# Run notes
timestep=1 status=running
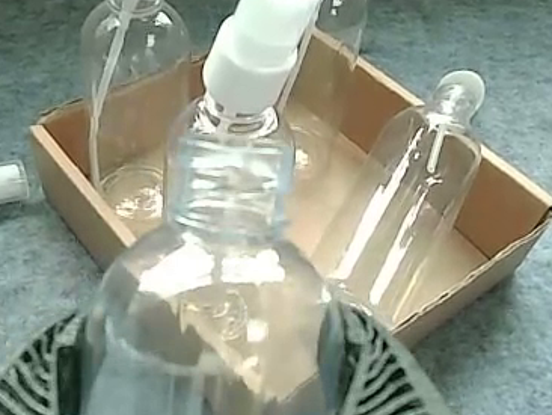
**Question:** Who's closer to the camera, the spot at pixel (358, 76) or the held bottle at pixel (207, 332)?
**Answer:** held bottle at pixel (207, 332)

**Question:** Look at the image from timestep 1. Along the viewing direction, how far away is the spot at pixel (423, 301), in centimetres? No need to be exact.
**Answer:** 29

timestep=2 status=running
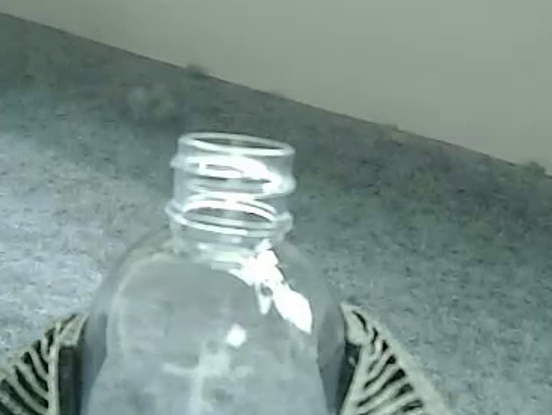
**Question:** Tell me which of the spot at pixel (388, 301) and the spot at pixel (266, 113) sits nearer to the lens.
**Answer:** spot at pixel (388, 301)

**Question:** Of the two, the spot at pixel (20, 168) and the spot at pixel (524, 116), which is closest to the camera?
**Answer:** spot at pixel (20, 168)

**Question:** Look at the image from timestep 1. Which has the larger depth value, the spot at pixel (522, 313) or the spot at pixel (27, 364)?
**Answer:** spot at pixel (522, 313)

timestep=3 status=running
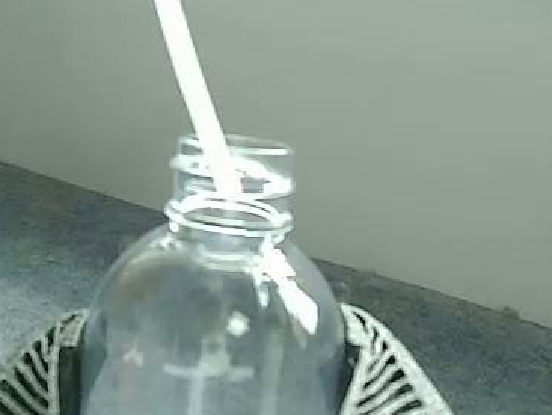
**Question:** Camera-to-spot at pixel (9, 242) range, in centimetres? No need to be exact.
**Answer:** 47

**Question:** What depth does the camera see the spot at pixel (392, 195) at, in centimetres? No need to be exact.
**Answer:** 49

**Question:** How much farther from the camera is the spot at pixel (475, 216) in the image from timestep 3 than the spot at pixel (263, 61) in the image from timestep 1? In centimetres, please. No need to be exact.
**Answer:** 29

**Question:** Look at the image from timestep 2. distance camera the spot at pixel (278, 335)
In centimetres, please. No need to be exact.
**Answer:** 11

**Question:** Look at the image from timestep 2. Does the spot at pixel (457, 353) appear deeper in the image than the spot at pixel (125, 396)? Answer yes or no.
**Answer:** Yes

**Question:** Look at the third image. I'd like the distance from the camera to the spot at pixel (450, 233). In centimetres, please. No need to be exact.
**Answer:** 48

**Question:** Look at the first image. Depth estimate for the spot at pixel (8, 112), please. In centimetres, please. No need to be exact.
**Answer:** 34

